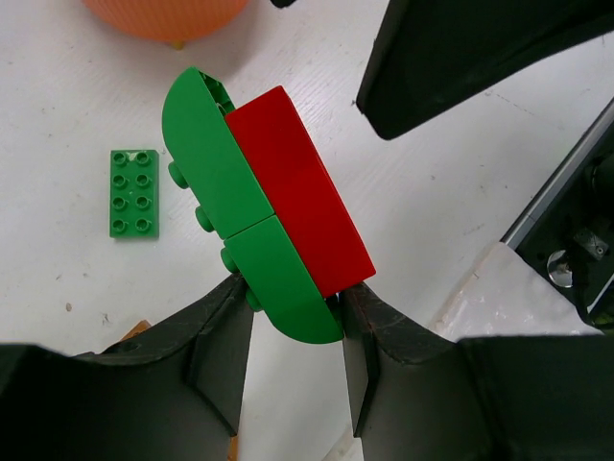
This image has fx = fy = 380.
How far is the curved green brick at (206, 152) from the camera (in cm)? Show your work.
Actual span ≈ 4.7 cm
Endpoints: (178, 78), (237, 232)
Span in the image = √((237 - 178)² + (232 - 78)²) = 165 px
Distance from the camera = focal length × actual span / span in the image = 380 × 4.7 / 165 = 10.8 cm
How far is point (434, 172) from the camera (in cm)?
30.0
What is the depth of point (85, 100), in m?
0.279
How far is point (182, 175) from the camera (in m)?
0.112
